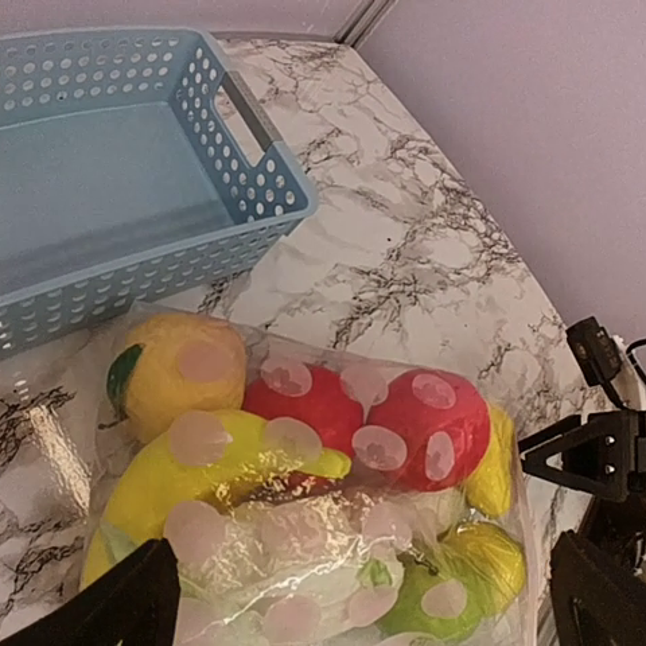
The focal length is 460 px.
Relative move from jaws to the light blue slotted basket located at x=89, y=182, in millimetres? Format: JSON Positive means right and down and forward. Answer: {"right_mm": -206, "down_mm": -72, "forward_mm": 248}
